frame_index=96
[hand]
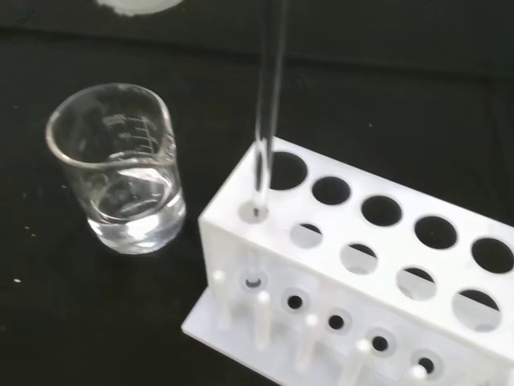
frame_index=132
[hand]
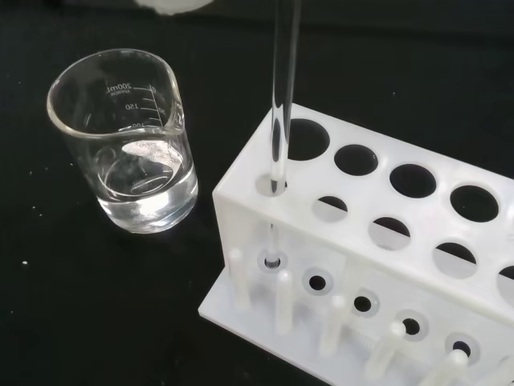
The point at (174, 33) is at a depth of 437 millimeters.
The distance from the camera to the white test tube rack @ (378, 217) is 222 millimeters.
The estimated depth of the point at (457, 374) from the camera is 211 millimeters.
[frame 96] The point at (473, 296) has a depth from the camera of 321 millimeters.
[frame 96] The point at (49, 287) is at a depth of 325 millimeters.
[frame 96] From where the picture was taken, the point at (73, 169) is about 268 millimeters away.
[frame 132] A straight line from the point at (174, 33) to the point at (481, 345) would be 342 millimeters long.
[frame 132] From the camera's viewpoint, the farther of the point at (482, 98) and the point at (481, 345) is the point at (482, 98).
